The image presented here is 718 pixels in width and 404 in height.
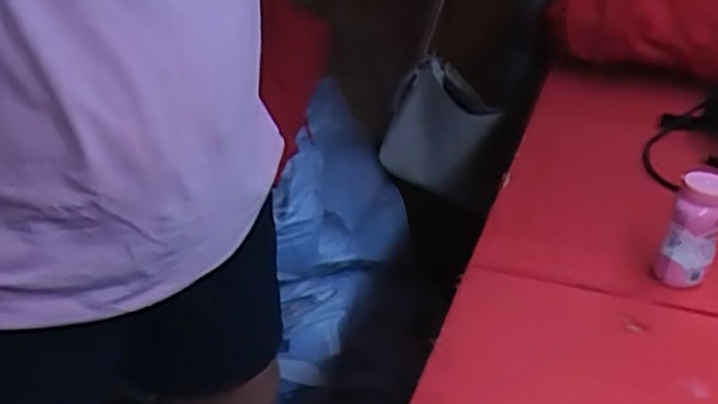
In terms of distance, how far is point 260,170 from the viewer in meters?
0.760

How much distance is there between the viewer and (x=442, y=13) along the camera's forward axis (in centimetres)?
138.6

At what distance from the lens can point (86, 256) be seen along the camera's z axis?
0.638m

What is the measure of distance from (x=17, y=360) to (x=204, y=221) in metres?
1.009

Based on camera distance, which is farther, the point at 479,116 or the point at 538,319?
the point at 479,116

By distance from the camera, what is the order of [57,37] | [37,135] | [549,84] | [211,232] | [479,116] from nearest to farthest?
1. [37,135]
2. [57,37]
3. [211,232]
4. [549,84]
5. [479,116]

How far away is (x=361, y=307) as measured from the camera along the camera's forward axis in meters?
1.403

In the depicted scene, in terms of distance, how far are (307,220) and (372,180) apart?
20.1 cm

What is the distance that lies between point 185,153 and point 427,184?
34.25 inches

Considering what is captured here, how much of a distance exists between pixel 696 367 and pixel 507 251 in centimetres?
19.5

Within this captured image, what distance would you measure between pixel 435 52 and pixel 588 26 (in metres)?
0.401

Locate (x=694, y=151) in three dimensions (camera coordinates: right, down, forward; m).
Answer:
(0.405, -0.061, 0.950)

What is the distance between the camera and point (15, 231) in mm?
613

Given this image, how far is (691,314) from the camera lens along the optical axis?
0.684 metres

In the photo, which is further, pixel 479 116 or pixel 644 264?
pixel 479 116

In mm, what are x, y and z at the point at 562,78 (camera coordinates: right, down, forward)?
(283, -172, 1098)

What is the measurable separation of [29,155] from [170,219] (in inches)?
5.05

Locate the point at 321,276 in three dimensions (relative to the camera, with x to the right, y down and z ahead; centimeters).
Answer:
(-6.7, 13.3, 138.5)

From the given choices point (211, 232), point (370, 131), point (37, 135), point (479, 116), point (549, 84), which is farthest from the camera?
point (370, 131)

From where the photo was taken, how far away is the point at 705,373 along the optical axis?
2.030ft

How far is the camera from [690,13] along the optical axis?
1079 millimetres

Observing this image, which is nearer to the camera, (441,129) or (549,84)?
(549,84)

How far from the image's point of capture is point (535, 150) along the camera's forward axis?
3.072 ft
